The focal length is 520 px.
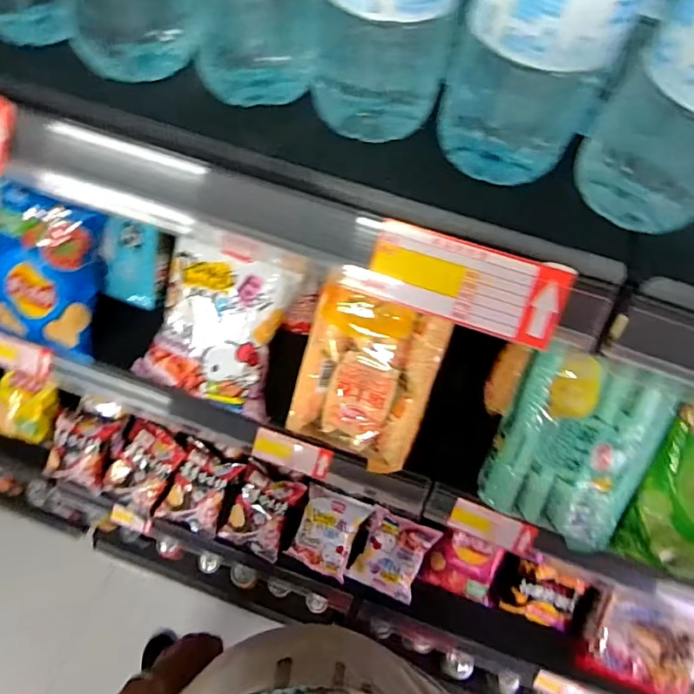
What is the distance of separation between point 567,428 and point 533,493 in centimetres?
8.5

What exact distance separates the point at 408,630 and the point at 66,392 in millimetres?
930

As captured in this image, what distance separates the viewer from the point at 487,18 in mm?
208

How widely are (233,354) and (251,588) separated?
35.56 inches

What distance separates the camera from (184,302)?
55.7 cm

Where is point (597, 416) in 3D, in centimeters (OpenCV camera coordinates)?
(24.6, 6.9, 51.3)

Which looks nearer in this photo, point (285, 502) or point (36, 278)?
point (36, 278)

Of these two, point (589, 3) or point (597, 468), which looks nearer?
point (589, 3)

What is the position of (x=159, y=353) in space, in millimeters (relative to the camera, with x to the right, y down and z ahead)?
(-212, 7, 580)

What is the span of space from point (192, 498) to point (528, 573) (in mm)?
668

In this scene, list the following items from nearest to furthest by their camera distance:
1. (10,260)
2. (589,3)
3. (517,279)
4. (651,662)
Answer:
(589,3)
(517,279)
(10,260)
(651,662)

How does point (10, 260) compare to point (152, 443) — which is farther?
point (152, 443)

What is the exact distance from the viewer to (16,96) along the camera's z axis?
0.27m

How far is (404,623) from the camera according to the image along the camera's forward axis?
3.916ft

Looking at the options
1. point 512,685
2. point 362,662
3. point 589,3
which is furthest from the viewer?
point 512,685

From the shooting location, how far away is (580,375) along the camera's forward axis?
50.1 centimetres

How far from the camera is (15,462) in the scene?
124.7 cm

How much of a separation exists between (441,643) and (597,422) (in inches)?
36.35

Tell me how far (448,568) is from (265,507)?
38.2 centimetres

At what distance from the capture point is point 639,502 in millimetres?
545

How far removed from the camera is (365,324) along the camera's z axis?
1.742 ft

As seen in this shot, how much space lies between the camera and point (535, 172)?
26.6cm

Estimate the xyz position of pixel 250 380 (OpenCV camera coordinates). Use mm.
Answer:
(-109, 37, 575)
